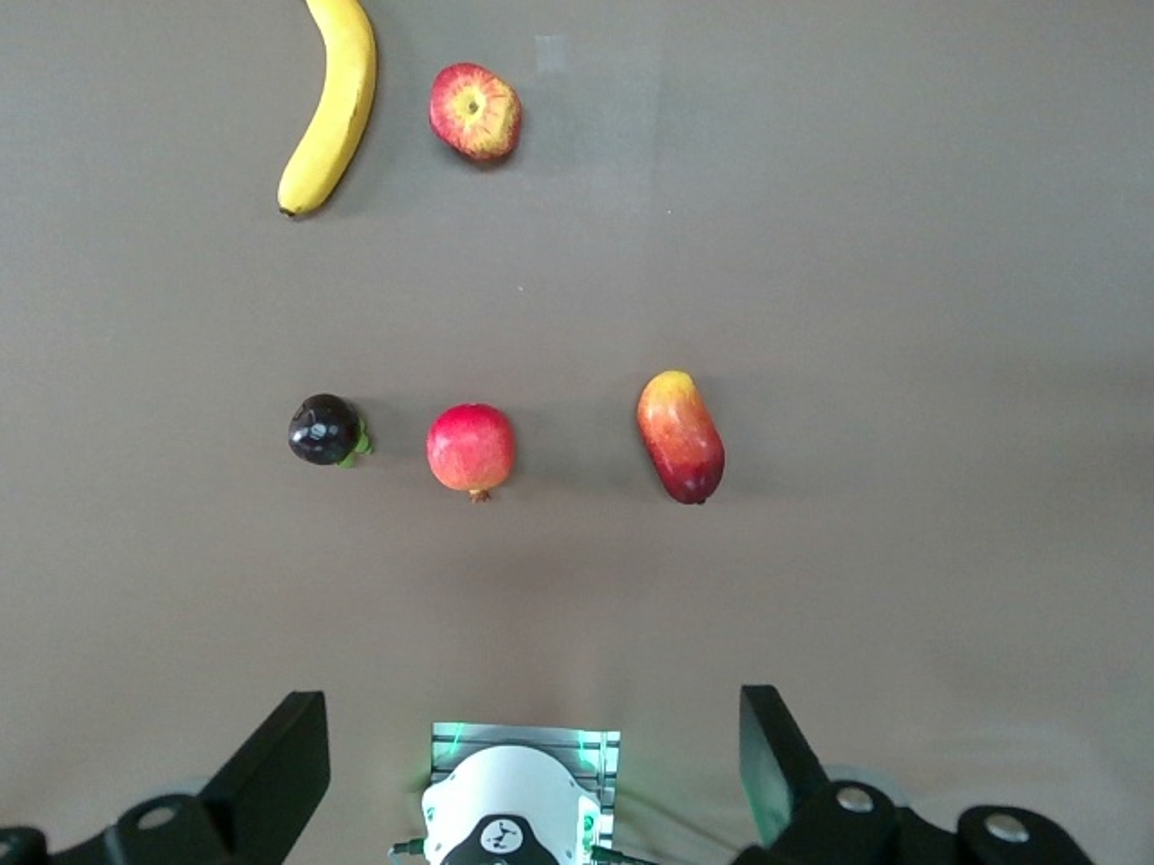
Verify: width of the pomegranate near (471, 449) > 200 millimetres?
no
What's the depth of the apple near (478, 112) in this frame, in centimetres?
The depth is 53.1 centimetres.
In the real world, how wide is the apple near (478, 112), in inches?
Somewhere near 2.7 inches.
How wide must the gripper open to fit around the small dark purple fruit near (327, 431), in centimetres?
It measures about 6.1 centimetres.
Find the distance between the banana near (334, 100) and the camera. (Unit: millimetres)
The depth is 550 millimetres.
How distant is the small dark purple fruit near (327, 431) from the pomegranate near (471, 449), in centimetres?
About 12.7 centimetres apart.
